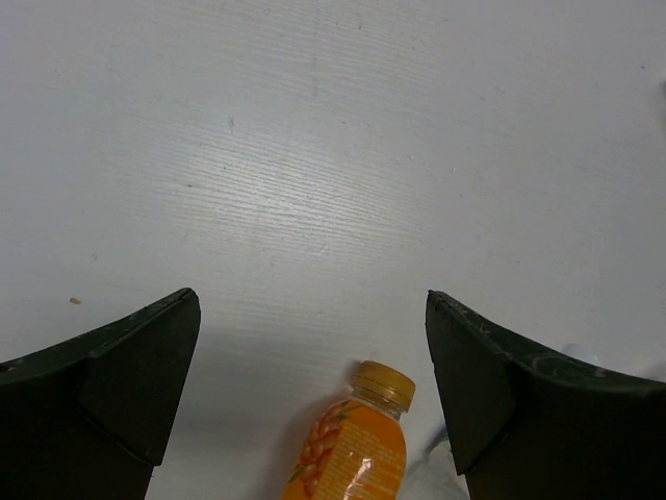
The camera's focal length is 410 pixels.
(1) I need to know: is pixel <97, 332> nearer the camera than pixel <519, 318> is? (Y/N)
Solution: Y
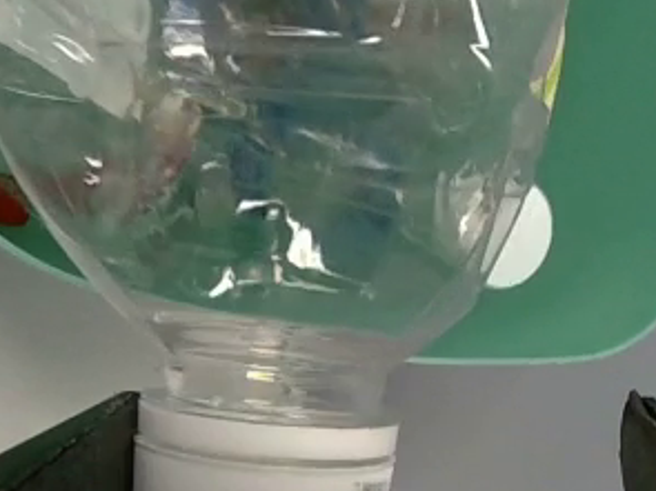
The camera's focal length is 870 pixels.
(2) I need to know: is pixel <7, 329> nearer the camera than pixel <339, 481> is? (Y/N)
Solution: N
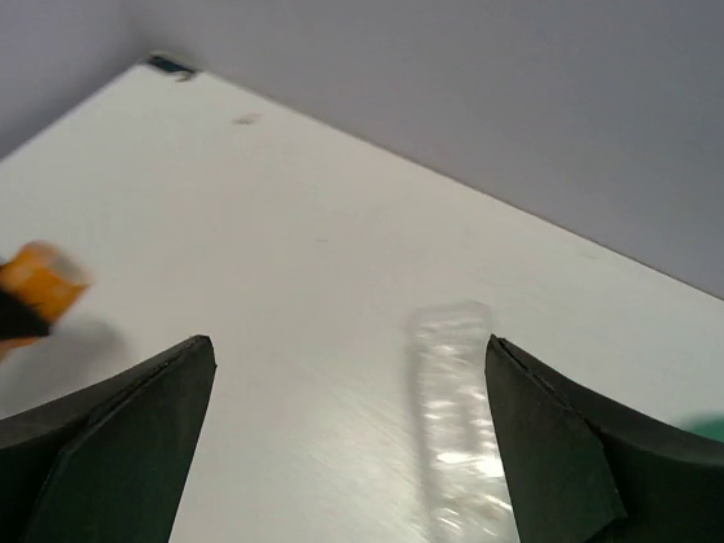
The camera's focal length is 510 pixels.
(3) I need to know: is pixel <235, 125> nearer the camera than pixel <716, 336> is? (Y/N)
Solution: N
